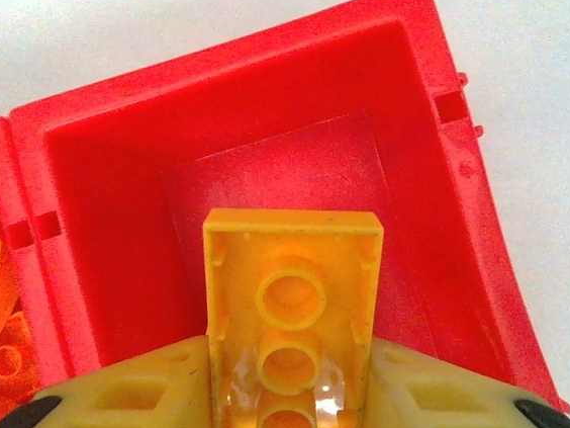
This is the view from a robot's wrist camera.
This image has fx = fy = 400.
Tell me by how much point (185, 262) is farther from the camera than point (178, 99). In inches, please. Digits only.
2.7
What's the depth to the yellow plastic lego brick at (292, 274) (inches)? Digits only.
3.0
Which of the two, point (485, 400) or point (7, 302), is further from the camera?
point (7, 302)
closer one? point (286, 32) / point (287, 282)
point (287, 282)
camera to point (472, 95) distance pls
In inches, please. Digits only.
6.8
